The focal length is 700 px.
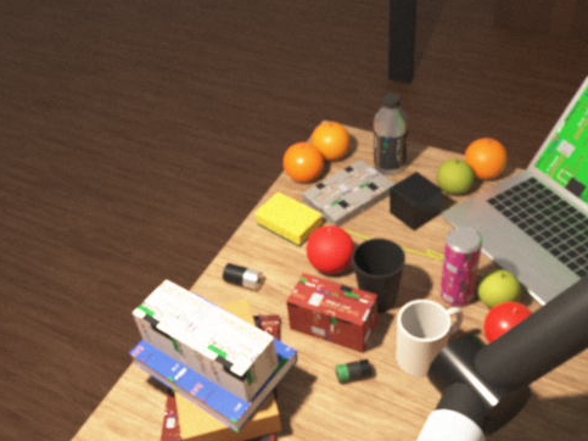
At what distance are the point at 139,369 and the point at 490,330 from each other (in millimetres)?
535

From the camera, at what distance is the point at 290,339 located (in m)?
1.100

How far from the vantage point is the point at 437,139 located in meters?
2.481

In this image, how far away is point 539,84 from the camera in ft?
8.739

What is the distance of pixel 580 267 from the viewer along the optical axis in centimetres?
114.3

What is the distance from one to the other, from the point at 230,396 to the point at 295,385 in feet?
0.448

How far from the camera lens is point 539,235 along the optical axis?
3.932 feet

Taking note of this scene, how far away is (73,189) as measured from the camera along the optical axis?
244.7 centimetres

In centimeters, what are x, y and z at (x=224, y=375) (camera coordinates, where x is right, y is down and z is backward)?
(-9.1, 20.4, -91.2)

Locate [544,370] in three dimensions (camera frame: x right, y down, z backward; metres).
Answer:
(0.292, 0.175, -0.815)

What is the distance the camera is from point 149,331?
975 mm

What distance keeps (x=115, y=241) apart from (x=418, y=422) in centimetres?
148.4

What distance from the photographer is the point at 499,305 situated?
1.038 metres

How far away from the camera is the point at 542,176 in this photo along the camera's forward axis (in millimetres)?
1301

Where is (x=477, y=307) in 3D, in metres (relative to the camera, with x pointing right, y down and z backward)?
(0.293, 0.139, -1.116)
